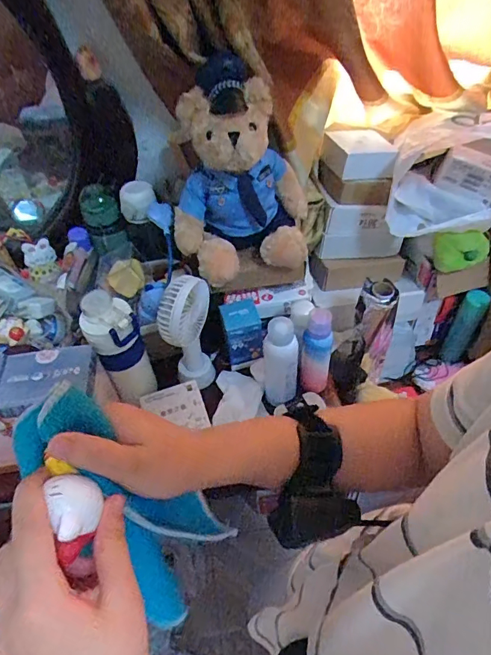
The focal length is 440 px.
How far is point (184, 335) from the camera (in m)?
0.629
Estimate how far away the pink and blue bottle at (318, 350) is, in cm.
66.1
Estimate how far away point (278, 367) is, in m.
0.617
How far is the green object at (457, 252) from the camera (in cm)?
74.0
